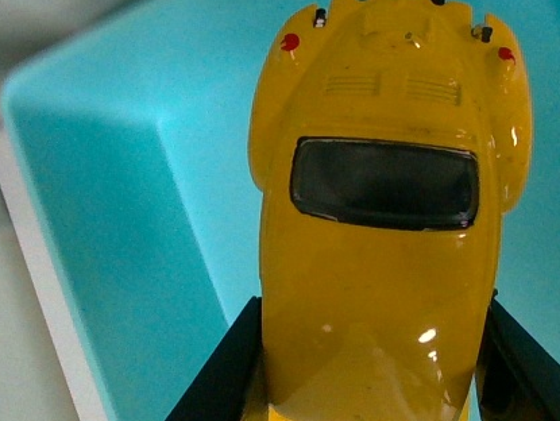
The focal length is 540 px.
ok so the spot at (155, 10) and the spot at (498, 385), which one is further away from the camera in this shot
The spot at (155, 10), by depth.
What's the distance from my viewpoint to the yellow beetle toy near (387, 223) (mm)?
73 mm.
Along the viewing direction, how far away is the spot at (269, 400) (mm)?
Maybe 88 mm.
How far is the spot at (289, 47) from where the picture was taken (mm)?
I'd say 86 mm.
